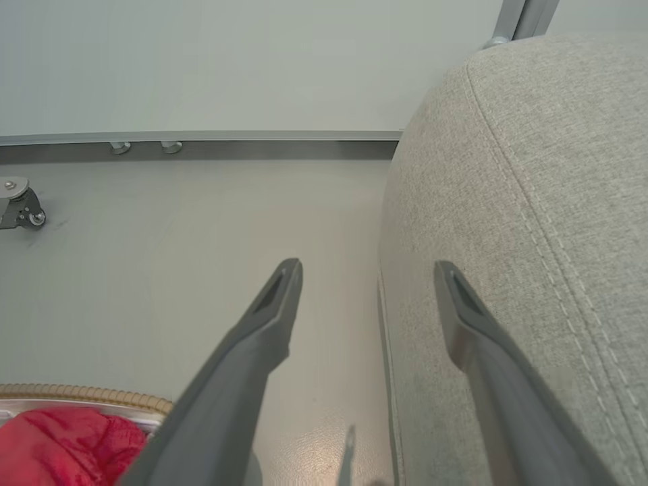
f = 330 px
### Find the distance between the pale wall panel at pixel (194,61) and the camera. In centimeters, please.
48.9 centimeters

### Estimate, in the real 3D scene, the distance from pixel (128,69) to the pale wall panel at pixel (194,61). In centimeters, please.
10.2 centimeters

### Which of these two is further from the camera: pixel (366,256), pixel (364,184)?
pixel (364,184)

